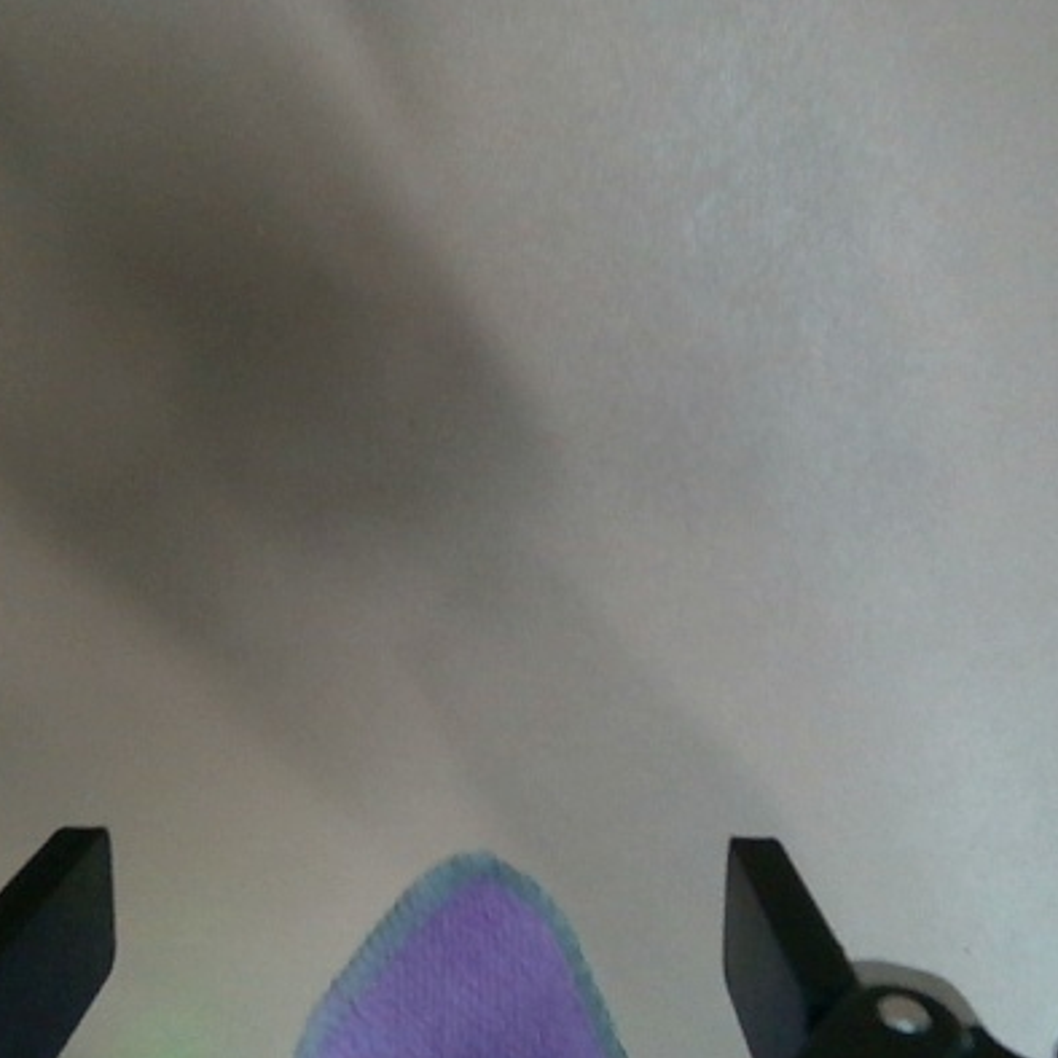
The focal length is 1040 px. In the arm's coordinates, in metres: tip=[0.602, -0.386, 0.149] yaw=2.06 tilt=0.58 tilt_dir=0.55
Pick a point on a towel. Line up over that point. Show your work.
Towel: pixel (463, 1024)
Spot straight below the gripper: (422, 391)
Offset right in the image ≈ 0.006 m
Offset up in the image ≈ -0.014 m
Image right, in the arm's axes = (cos(yaw), sin(yaw)) = (cos(2.06), sin(2.06)) = (-0.470, 0.883)
Image up, in the arm's axes = (-sin(yaw), cos(yaw)) = (-0.883, -0.470)
Move = offset right × image right + offset up × image up = 0.006 × (-0.470, 0.883) + (-0.014) × (-0.883, -0.470) = (0.010, 0.012) m
Goal = tip + move = (0.602, -0.386) + (0.010, 0.012) = (0.612, -0.374) m
Length of the move = √(0.010² + 0.012²) = 0.016 m
Lined up before moving (within 0.02 m)? 0.016 < 0.02, so yes
